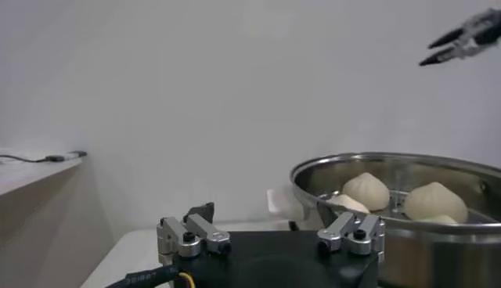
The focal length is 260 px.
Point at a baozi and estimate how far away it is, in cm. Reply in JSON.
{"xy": [364, 188], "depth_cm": 41.4}
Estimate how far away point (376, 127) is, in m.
0.681
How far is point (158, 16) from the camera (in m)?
0.602
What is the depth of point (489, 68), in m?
0.666
